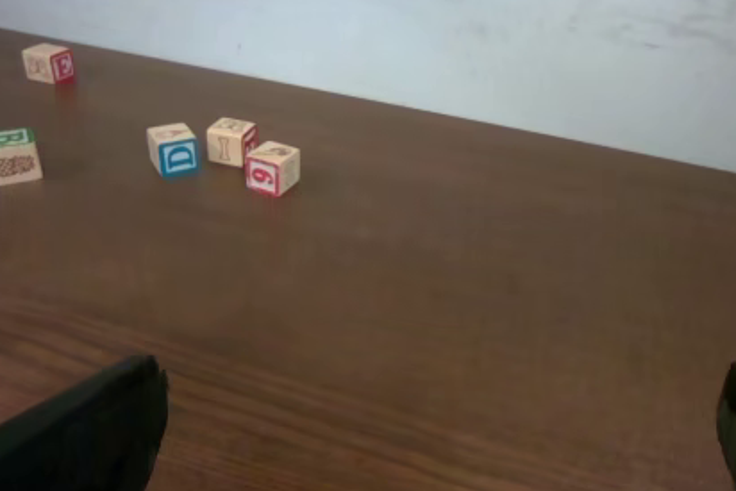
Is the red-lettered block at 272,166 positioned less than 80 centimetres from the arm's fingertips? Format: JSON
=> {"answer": true}
